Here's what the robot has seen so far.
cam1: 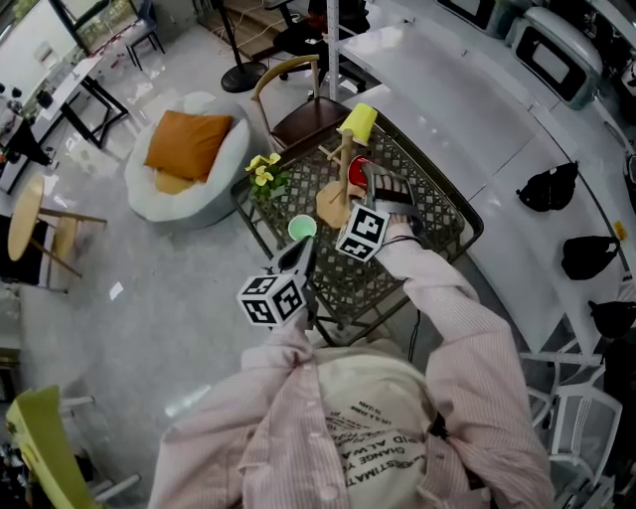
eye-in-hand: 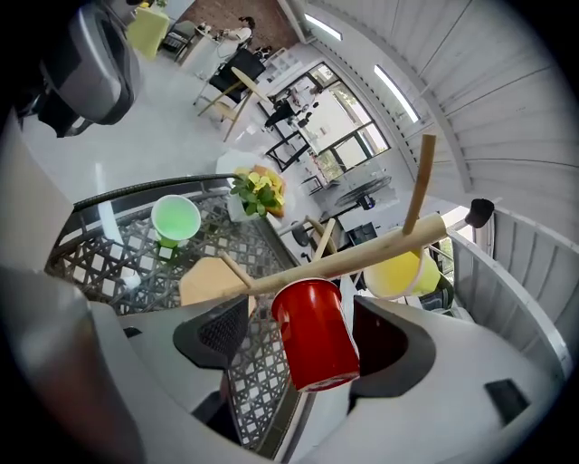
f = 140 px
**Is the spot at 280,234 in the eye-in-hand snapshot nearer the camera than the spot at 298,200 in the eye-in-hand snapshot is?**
yep

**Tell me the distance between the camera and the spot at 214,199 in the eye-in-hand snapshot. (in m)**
approx. 0.33 m

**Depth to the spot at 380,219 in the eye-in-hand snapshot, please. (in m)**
approx. 3.51 m

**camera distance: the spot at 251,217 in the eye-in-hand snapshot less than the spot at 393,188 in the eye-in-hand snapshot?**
yep

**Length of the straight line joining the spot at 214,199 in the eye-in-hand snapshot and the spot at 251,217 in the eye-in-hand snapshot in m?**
approx. 0.11 m

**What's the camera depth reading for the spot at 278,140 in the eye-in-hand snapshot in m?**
approx. 3.24 m

